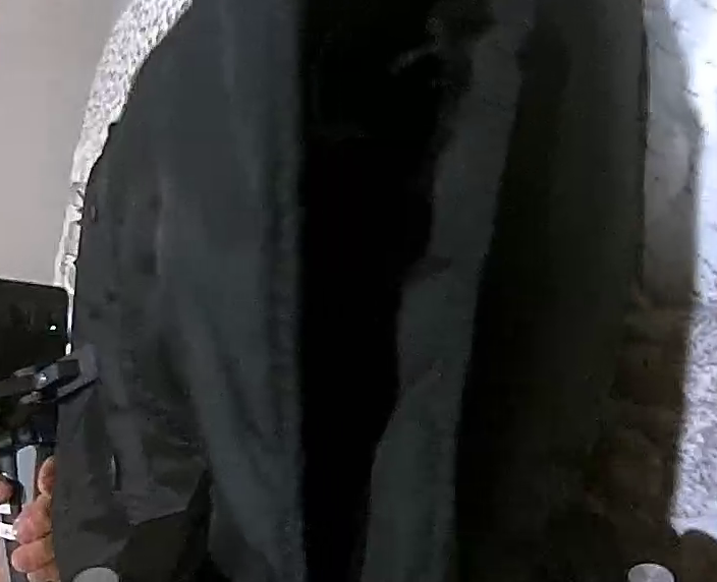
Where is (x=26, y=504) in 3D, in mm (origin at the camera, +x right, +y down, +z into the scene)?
(-218, 139, 352)

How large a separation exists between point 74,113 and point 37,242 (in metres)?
0.340

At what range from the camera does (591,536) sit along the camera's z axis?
0.085m

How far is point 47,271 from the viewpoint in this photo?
4.635 feet

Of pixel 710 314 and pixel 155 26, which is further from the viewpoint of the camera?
pixel 155 26

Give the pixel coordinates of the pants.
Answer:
(373,219)

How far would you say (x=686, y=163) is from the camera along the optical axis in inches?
3.43

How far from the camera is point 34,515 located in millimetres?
347

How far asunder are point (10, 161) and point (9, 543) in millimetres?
1279

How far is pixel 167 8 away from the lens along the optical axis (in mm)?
479

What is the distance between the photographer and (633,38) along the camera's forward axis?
0.092m

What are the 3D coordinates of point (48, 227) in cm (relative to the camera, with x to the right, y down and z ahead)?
(-76.7, -15.9, 141.2)

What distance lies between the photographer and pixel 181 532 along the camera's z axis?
0.286ft

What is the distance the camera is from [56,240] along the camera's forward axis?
1.423 m

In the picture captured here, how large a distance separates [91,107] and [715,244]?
0.899m
